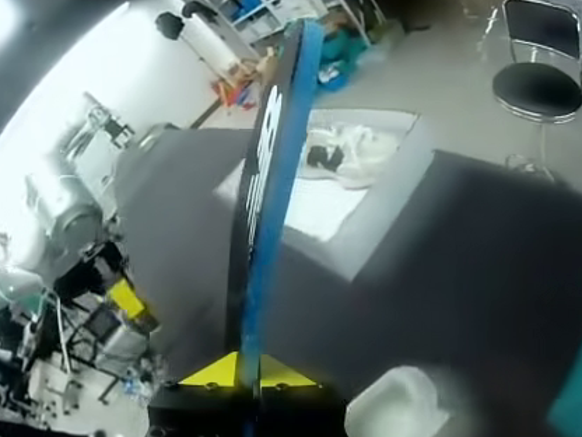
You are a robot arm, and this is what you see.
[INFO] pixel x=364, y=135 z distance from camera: 21 in
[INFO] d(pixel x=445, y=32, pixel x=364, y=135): 119 in
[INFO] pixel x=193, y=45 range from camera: 157 in
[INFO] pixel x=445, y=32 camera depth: 93 in
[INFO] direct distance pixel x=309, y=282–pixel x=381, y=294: 5 in
